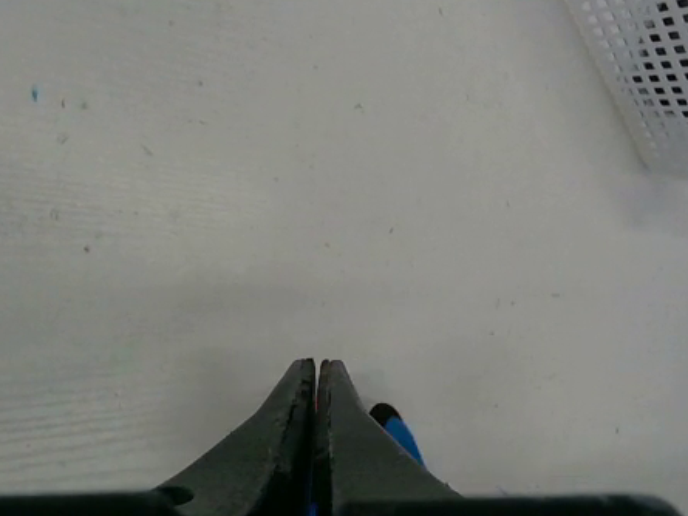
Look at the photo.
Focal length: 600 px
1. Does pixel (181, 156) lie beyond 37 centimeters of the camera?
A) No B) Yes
A) No
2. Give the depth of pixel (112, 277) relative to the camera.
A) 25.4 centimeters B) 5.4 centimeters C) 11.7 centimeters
A) 25.4 centimeters
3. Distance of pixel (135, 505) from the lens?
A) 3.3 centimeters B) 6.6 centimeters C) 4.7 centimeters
A) 3.3 centimeters
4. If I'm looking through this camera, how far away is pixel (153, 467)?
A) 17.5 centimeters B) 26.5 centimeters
B) 26.5 centimeters
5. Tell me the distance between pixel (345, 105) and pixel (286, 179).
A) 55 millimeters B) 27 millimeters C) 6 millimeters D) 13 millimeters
A) 55 millimeters
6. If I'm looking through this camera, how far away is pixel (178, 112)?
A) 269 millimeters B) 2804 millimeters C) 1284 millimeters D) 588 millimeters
A) 269 millimeters
